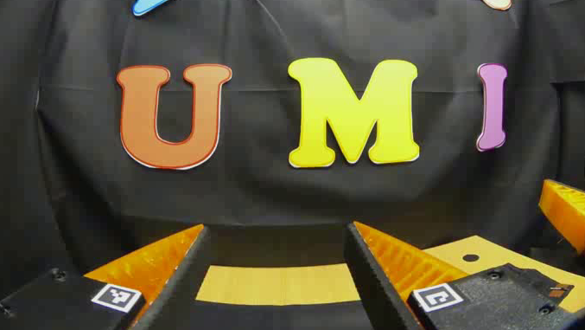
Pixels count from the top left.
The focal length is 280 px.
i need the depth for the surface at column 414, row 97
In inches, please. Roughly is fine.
27
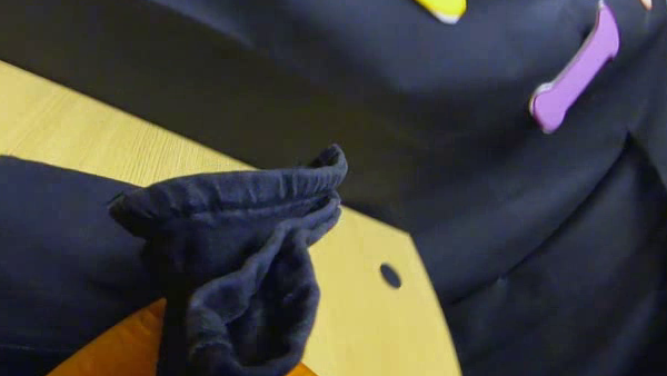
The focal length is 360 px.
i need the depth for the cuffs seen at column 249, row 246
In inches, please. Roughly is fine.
5
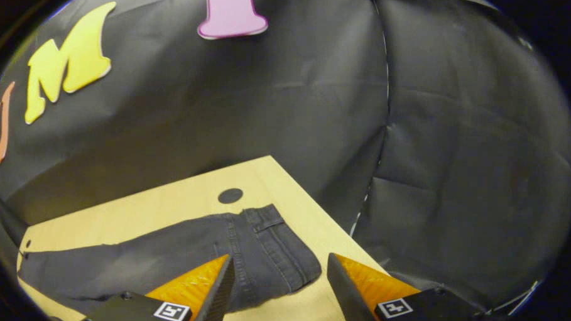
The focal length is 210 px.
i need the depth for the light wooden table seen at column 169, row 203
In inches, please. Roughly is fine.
15
